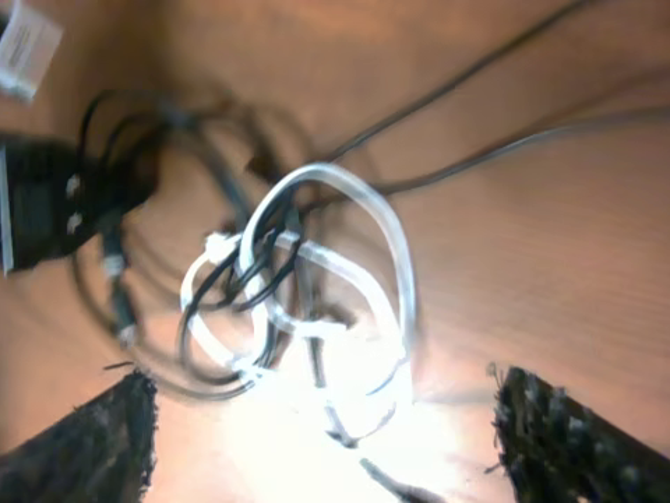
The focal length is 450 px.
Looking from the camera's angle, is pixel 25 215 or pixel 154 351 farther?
pixel 154 351

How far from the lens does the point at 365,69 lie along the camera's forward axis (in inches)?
10.80

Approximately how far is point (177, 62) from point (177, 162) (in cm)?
6.8

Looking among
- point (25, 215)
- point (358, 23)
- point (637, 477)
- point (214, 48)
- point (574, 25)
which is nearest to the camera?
point (637, 477)

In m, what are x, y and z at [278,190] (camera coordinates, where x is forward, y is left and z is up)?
(0.283, 0.036, 0.038)

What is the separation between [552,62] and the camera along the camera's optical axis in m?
0.251

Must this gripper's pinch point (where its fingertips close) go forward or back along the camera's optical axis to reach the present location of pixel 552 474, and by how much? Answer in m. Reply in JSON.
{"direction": "back", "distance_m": 0.022}

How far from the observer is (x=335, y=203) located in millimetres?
282

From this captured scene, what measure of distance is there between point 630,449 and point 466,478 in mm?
237

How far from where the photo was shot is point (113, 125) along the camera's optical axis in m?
0.316

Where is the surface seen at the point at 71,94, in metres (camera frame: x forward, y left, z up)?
(0.323, 0.194, 0.116)

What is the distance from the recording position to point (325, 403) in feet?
0.953

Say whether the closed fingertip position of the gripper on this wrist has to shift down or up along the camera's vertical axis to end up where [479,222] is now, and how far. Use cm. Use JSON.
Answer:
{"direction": "up", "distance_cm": 5.1}

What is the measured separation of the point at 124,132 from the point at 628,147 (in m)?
0.315

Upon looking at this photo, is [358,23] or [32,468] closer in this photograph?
[32,468]

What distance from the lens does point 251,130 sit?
29.3 cm

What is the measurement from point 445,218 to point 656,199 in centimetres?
10.8

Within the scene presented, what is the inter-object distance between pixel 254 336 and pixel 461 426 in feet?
0.459

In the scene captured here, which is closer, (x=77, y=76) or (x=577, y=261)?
(x=577, y=261)

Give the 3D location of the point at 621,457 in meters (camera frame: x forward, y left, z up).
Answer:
(0.063, -0.039, -0.028)

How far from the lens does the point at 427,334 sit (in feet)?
0.898

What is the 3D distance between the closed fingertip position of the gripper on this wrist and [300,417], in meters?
0.214

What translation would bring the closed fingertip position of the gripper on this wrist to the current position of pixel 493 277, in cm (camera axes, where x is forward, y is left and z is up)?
(16.9, -9.5, 2.0)

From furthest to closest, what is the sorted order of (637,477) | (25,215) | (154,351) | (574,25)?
(154,351), (574,25), (25,215), (637,477)

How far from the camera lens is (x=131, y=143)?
0.313 m

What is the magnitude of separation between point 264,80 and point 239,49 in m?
0.028

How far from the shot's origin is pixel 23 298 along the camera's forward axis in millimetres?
343
